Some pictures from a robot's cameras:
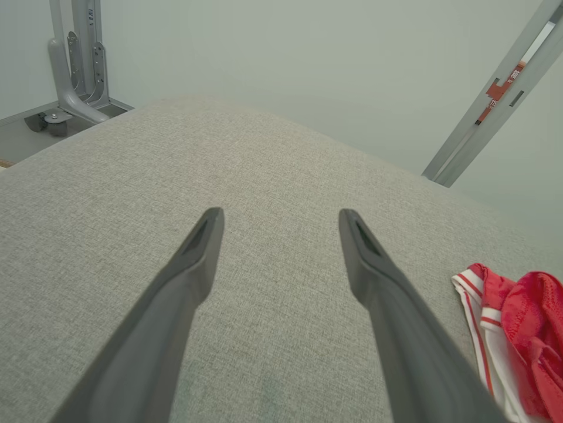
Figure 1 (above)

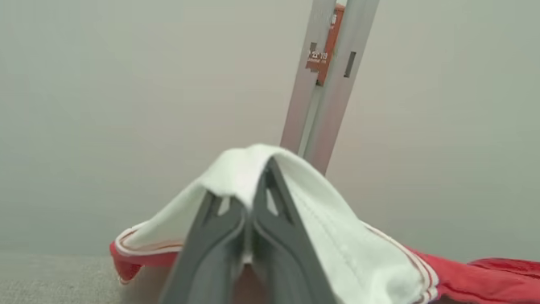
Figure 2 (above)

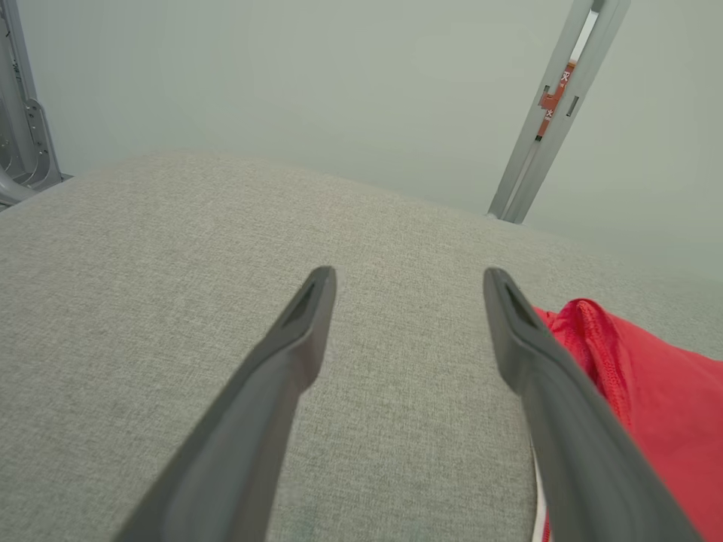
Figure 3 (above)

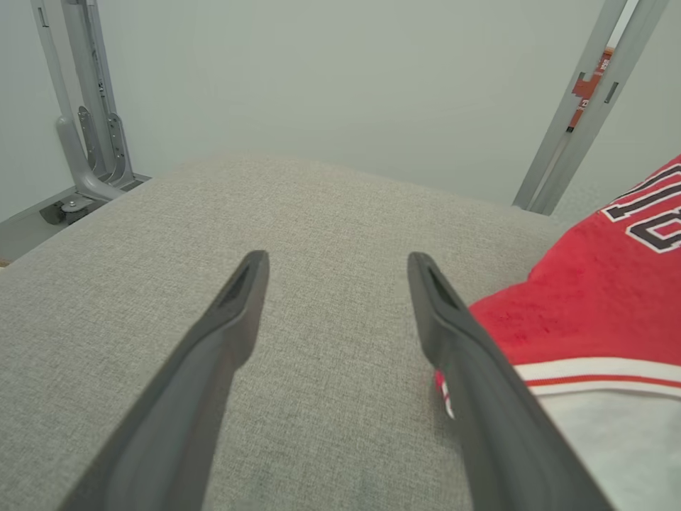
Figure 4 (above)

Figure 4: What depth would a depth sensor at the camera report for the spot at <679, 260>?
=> Around 191 millimeters
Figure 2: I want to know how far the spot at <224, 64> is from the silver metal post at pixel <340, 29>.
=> Around 156 millimeters
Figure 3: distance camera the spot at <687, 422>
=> Around 181 millimeters
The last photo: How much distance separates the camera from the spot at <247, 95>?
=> Around 728 millimeters
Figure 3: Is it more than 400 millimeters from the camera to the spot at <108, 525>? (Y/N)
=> N
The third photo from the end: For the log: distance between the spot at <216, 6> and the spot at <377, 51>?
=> Around 222 millimeters
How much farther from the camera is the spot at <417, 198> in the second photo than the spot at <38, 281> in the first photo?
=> 478 millimeters
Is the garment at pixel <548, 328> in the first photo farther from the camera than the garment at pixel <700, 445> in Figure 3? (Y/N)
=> Y
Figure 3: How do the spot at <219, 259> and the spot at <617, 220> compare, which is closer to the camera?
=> The spot at <219, 259>
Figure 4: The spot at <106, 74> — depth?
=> Around 768 millimeters
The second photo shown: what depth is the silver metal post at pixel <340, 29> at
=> Around 516 millimeters
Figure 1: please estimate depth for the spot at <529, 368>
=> Around 188 millimeters
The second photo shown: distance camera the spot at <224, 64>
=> Around 502 millimeters
